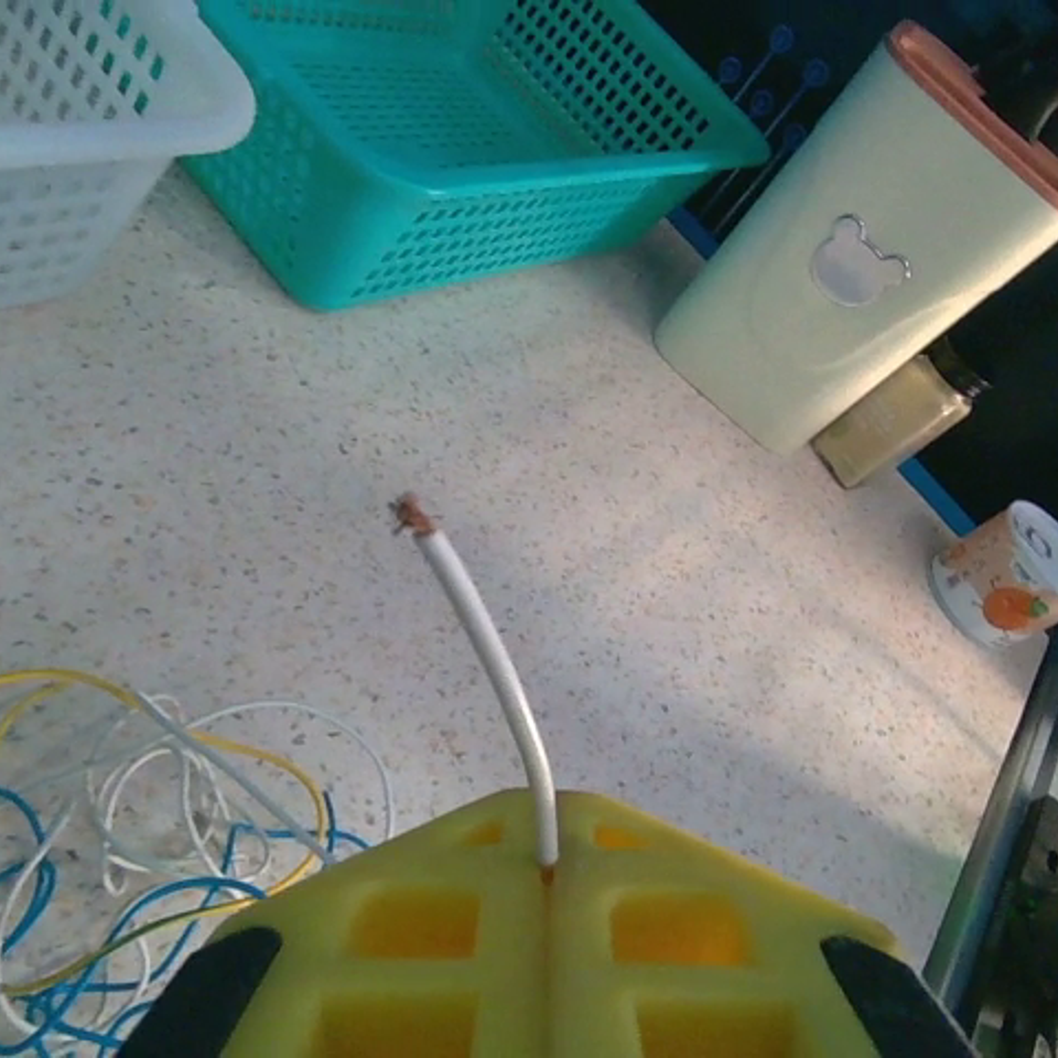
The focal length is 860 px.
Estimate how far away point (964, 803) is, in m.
0.435
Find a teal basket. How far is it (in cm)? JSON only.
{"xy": [439, 142], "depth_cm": 53.4}
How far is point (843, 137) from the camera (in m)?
0.423
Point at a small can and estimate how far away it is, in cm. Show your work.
Location: (1012, 578)
Edges: (977, 527), (1045, 630)
Size in pixels = √((1045 − 977)² + (630 − 527)²) = 123 px
Real size ≈ 7.2 cm
Distance = focal length × real size ÷ size in pixels = 860 × 7.2 ÷ 123 = 50.3 cm
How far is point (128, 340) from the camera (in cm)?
33.3
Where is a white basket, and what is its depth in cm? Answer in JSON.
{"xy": [3, 131], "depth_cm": 21.5}
